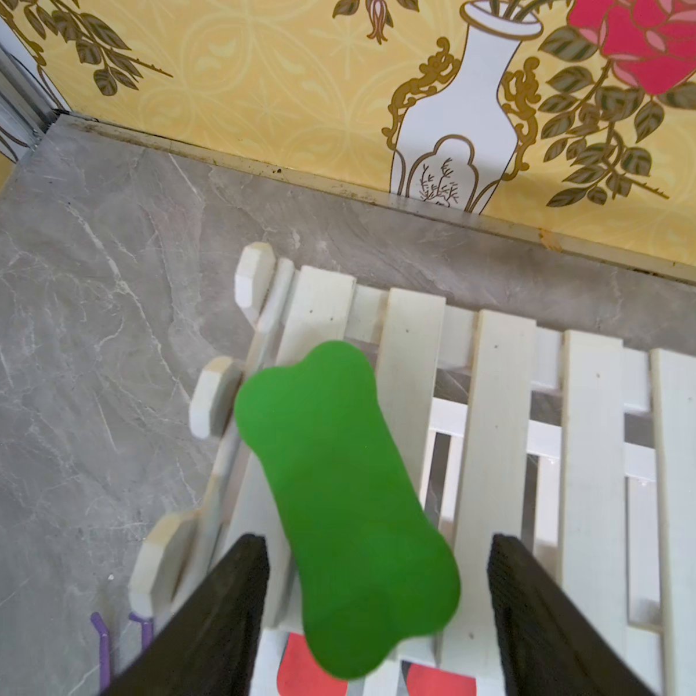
Q: Give me the width of the green eraser at x=330, y=482, please. Use a full sentence.
A: The physical width of the green eraser at x=330, y=482 comes out to 3.3 cm.
Q: nearer the camera? the shelf at x=590, y=422 or the green eraser at x=330, y=482
Use a full sentence.
A: Of the green eraser at x=330, y=482 and the shelf at x=590, y=422, the one nearer the lens is the green eraser.
